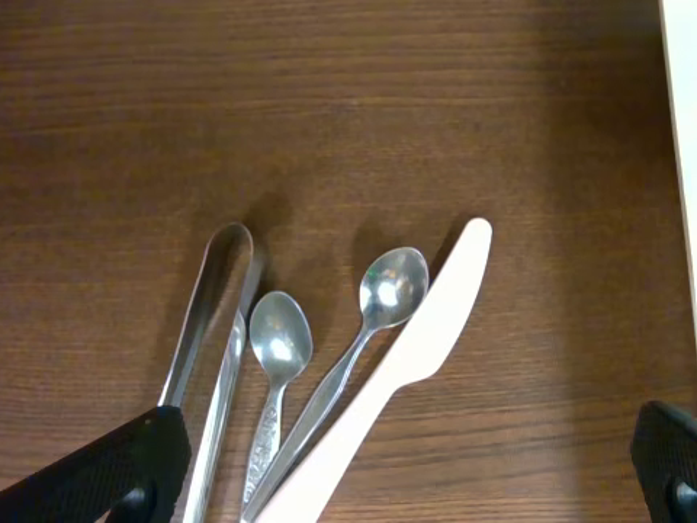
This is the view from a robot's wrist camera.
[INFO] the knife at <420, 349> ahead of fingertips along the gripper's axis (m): 0.099
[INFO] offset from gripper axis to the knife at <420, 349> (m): 0.004 right / 0.054 down
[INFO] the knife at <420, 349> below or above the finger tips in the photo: above
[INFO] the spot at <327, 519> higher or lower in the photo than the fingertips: lower
